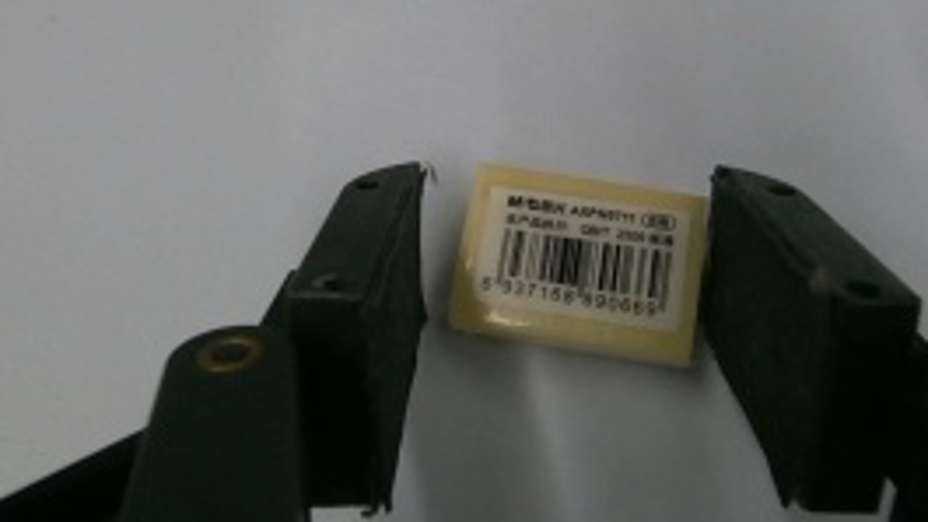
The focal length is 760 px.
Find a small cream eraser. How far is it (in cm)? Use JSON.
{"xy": [579, 246], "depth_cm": 10.2}
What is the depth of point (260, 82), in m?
0.128
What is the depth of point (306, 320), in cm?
6.8
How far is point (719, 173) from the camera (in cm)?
10.1
